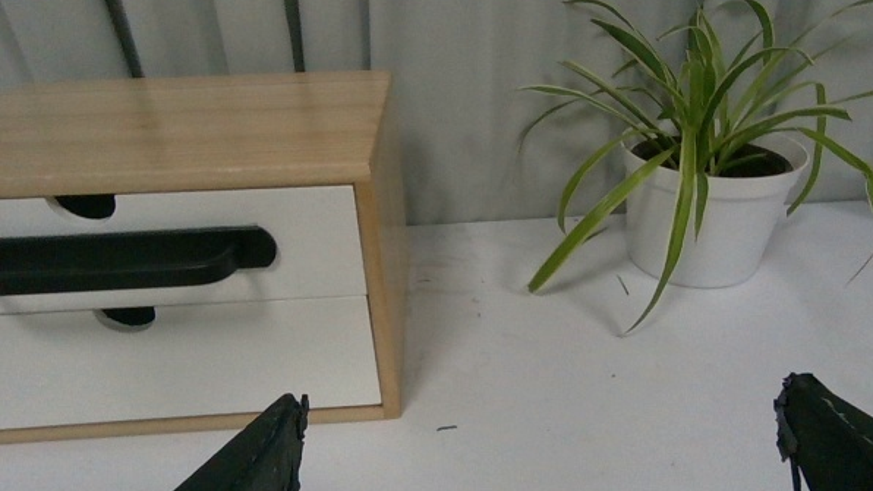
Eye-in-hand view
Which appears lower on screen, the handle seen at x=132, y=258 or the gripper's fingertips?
In the shot, the gripper's fingertips appear lower than the handle seen at x=132, y=258.
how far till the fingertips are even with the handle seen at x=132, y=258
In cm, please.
Close to 22.5 cm.
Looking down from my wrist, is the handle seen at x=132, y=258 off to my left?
yes
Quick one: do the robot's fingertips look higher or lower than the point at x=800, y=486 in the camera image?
In the camera image, the robot's fingertips appear higher than the point at x=800, y=486.
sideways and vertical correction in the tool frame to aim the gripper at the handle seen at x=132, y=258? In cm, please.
The gripper should go 21.0 cm to the left and 10.0 cm down.
